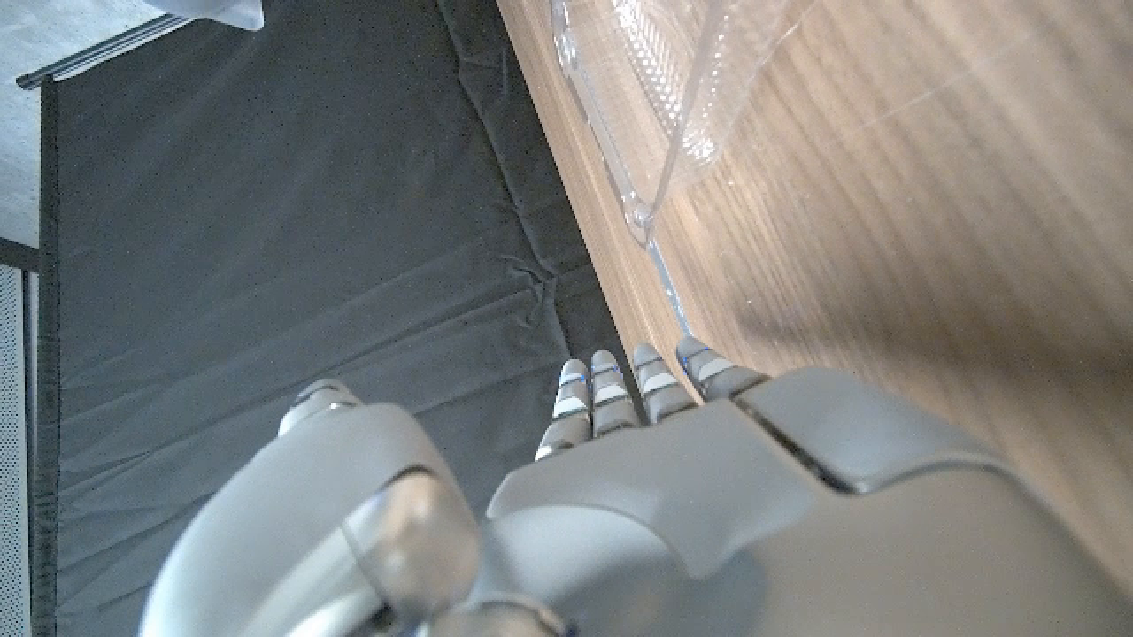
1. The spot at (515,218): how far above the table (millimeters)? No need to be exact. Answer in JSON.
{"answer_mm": 85}
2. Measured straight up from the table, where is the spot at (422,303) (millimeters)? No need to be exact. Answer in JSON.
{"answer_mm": 254}
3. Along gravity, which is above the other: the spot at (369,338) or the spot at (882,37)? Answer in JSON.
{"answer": "spot at (369,338)"}
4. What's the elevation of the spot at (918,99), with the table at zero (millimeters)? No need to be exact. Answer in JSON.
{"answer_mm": 0}
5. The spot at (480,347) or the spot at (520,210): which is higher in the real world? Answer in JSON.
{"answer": "spot at (480,347)"}
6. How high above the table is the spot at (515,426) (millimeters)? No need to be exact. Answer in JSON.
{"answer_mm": 173}
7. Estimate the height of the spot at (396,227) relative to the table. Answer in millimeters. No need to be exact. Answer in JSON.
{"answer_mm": 266}
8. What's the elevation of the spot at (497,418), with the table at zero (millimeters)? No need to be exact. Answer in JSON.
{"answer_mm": 193}
